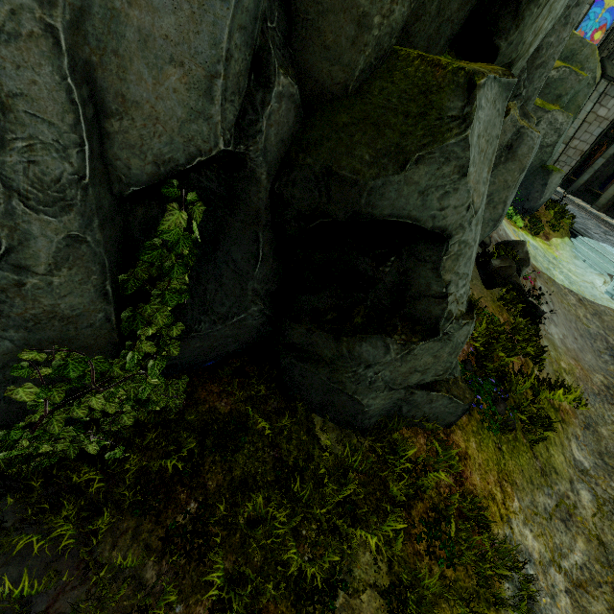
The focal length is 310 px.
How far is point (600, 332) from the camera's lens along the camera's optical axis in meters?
10.6

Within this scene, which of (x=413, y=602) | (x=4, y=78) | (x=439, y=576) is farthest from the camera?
(x=439, y=576)

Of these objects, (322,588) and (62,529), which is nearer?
(62,529)

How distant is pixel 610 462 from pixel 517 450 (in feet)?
10.8

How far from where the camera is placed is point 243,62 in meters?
2.31

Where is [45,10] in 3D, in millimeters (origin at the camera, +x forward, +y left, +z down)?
(1584, 1349, -1532)

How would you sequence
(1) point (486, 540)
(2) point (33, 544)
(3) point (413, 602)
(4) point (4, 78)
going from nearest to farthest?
(4) point (4, 78)
(2) point (33, 544)
(3) point (413, 602)
(1) point (486, 540)

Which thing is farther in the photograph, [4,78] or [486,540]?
[486,540]

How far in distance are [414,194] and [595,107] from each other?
72.1 feet

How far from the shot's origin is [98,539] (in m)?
3.19

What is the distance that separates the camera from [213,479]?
4.00 metres

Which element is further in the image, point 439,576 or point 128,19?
point 439,576

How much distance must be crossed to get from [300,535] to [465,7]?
6171mm

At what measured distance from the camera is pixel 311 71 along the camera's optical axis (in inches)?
111

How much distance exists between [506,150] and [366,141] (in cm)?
472

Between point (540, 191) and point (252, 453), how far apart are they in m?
16.8

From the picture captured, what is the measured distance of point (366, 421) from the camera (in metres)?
4.40

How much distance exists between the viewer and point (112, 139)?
7.17ft

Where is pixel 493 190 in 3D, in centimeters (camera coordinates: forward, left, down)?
(620, -377, -236)

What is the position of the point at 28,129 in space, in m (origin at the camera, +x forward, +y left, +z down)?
(1.85, 1.68, -1.07)

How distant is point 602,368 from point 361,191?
35.5 feet

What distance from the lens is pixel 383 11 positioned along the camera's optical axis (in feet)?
8.27

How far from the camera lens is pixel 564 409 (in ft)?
23.9
